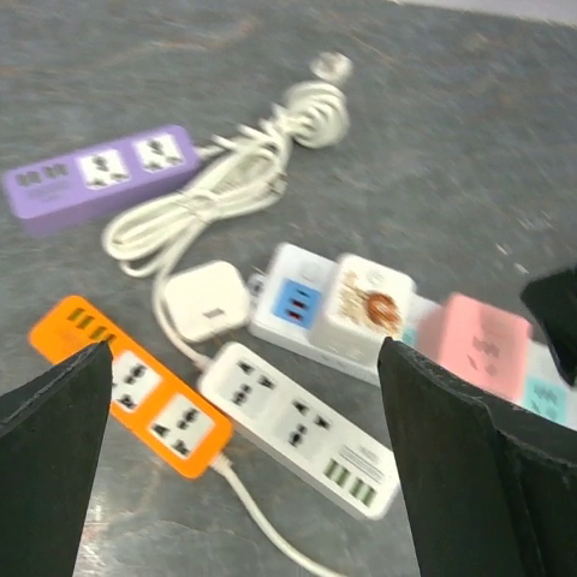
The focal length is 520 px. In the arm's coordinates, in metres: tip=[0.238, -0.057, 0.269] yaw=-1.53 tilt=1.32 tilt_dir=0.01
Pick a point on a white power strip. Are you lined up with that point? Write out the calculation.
White power strip: at (314, 441)
Where the gripper would land, going straight down: (209, 460)
Offset right in the picture ≈ 0.074 m
Offset up in the picture ≈ 0.013 m
Picture right, in the arm's axes = (cos(yaw), sin(yaw)) = (cos(-1.53), sin(-1.53)) = (0.041, -0.999)
Picture up, in the arm's axes = (-sin(yaw), cos(yaw)) = (0.999, 0.041)
Move = offset right × picture right + offset up × picture up = 0.074 × (0.041, -0.999) + 0.013 × (0.999, 0.041) = (0.016, -0.073) m
Goal = tip + move = (0.238, -0.057) + (0.016, -0.073) = (0.254, -0.130) m
Length of the move = √(0.016² + (-0.073)²) = 0.075 m
Lined up (within 0.02 m)? 0.075 ≥ 0.02, so no
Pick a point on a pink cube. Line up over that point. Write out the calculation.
Pink cube: at (473, 335)
Where the gripper would land, going straight down: (209, 460)
Offset right in the picture ≈ 0.173 m
Offset up in the picture ≈ 0.074 m
Picture right, in the arm's axes = (cos(yaw), sin(yaw)) = (cos(-1.53), sin(-1.53)) = (0.041, -0.999)
Picture up, in the arm's axes = (-sin(yaw), cos(yaw)) = (0.999, 0.041)
Move = offset right × picture right + offset up × picture up = 0.173 × (0.041, -0.999) + 0.074 × (0.999, 0.041) = (0.081, -0.170) m
Goal = tip + move = (0.238, -0.057) + (0.081, -0.170) = (0.319, -0.227) m
Length of the move = √(0.081² + (-0.170)²) = 0.188 m
Already lined up (within 0.02 m)? 0.188 ≥ 0.02, so no
